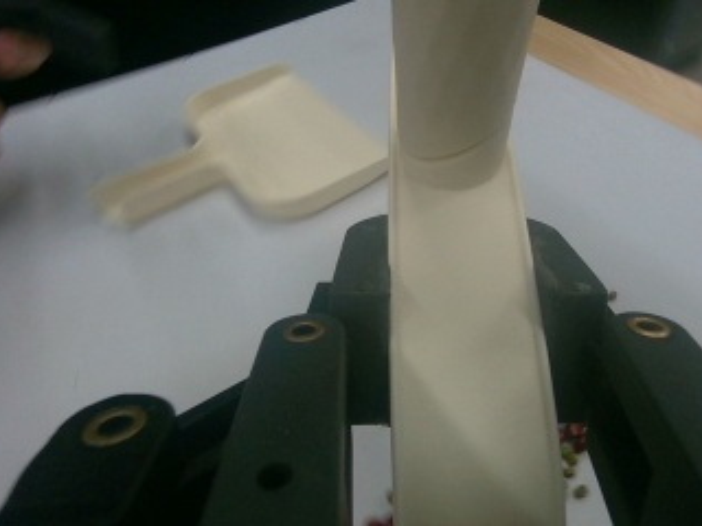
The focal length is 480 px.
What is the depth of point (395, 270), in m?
0.086
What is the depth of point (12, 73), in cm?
26.6
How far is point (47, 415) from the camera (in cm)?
22.7
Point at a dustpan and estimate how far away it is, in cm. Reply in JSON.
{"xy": [279, 147], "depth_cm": 35.3}
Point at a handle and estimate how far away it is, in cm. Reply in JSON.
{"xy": [152, 191], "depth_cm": 30.4}
